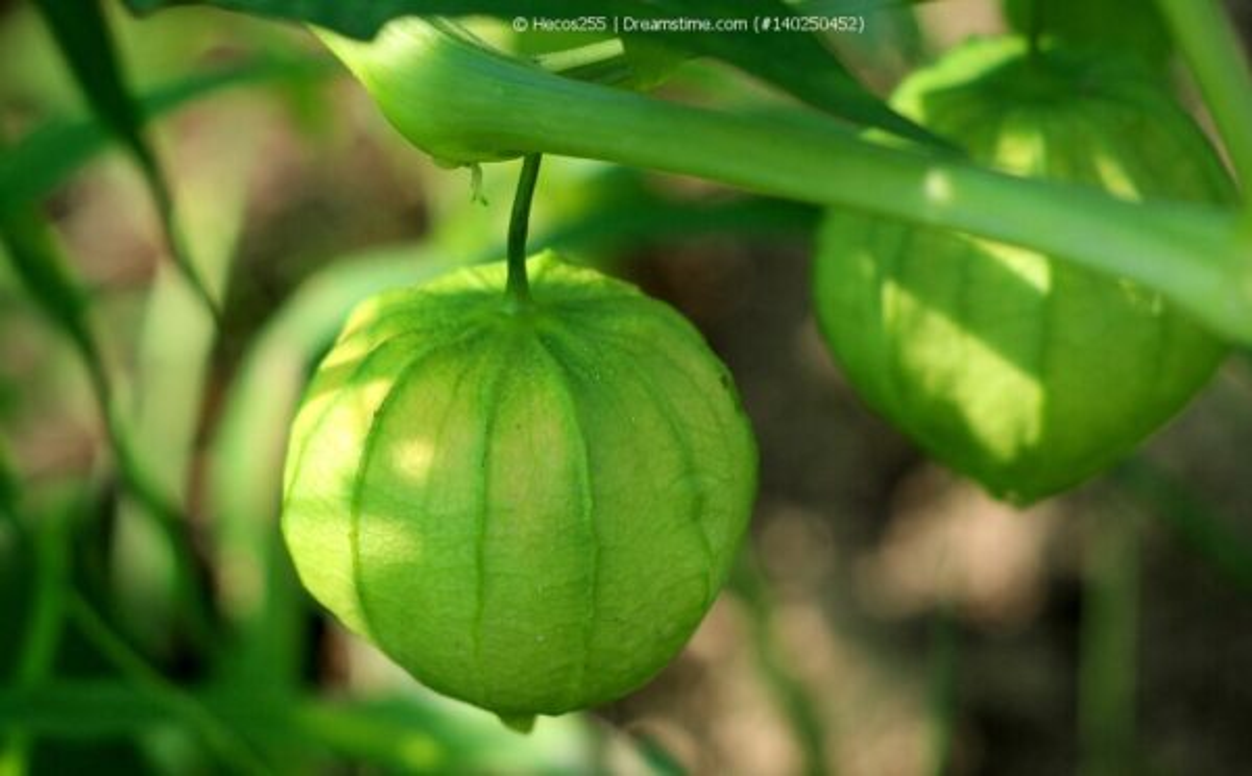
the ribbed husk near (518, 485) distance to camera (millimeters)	293
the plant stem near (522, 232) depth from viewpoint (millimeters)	302
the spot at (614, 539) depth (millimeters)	294
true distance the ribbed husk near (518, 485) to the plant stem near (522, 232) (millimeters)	24
